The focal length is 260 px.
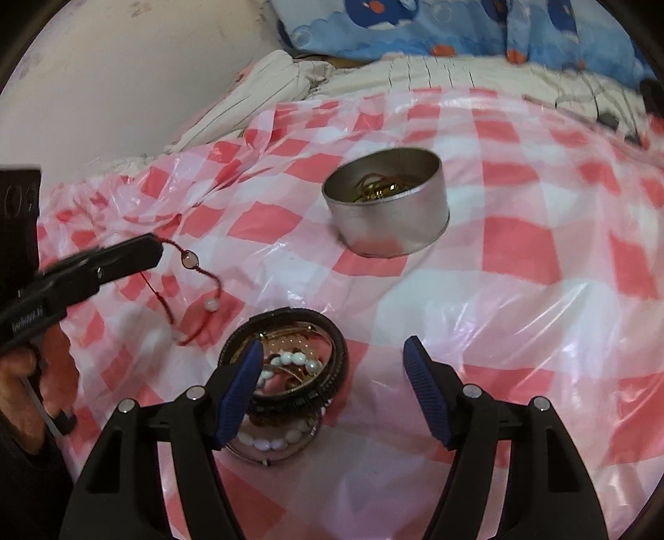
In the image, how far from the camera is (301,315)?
0.158m

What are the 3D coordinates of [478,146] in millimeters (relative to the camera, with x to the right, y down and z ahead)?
(169, -153, 232)

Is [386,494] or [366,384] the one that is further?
[366,384]

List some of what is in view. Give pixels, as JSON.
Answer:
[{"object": "black block", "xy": [18, 197]}]

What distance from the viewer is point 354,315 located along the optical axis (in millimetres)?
159

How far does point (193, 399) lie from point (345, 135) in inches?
17.72

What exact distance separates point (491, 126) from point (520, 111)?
0.443 feet

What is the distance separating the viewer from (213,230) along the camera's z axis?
0.249m

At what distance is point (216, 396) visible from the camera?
0.248ft

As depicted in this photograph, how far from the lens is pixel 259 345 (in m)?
0.112

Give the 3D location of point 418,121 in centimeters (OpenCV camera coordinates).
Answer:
(13.7, -25.1, 33.5)

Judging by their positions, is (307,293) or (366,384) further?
(307,293)

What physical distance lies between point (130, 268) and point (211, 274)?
10.8cm

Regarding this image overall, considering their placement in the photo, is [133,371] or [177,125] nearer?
[133,371]

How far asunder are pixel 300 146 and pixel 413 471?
1.492ft

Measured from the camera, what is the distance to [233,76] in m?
0.636

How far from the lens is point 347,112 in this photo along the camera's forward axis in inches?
17.15

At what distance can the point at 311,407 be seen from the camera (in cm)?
11.6
